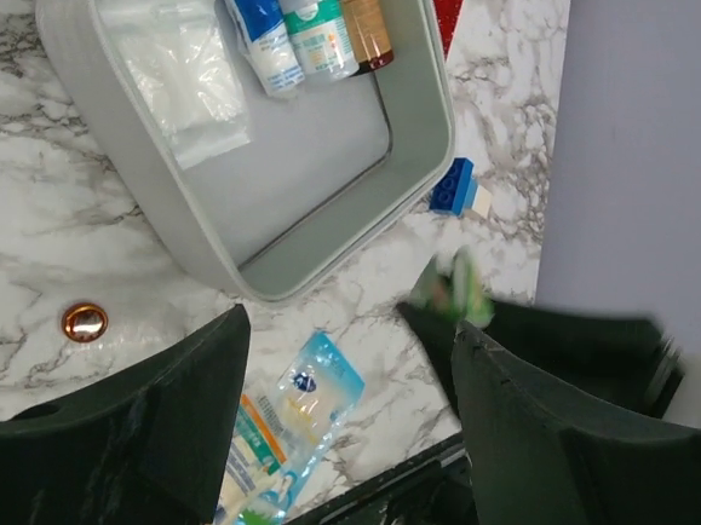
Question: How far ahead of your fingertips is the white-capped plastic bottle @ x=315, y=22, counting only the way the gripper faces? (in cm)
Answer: 27.6

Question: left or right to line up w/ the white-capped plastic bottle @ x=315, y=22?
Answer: left

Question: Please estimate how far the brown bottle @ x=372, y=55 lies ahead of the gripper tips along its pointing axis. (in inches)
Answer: 11.8

